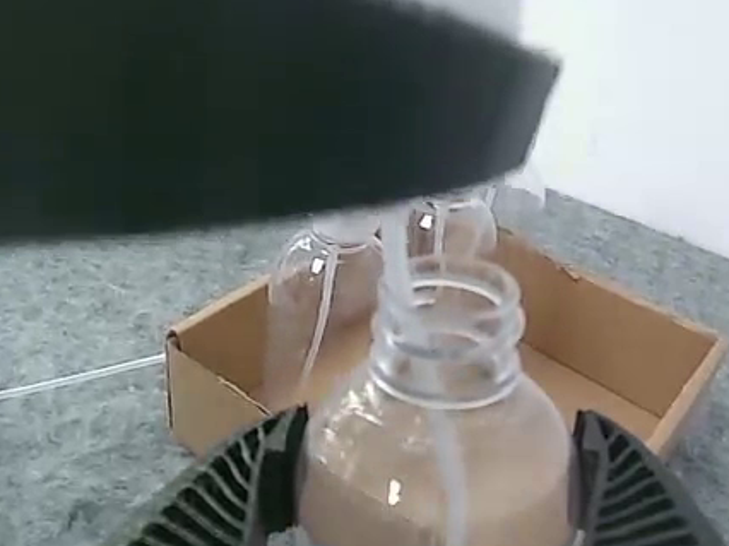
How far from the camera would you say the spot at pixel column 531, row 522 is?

0.111 m.

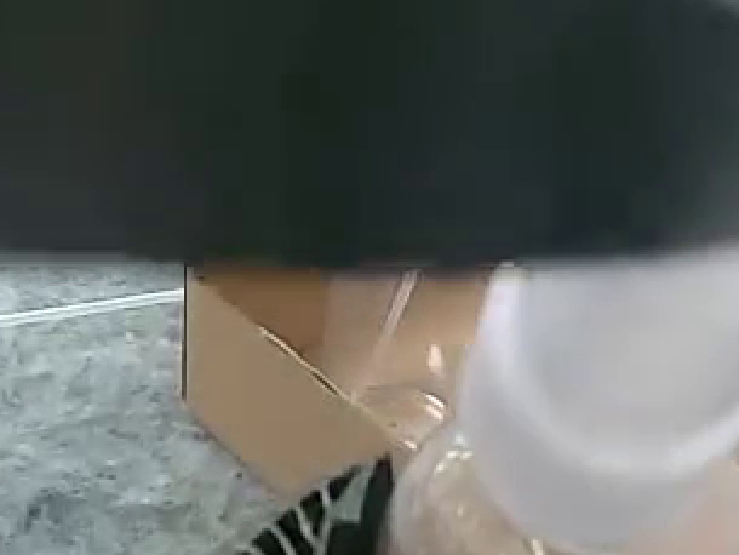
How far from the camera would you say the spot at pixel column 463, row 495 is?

0.112 m.

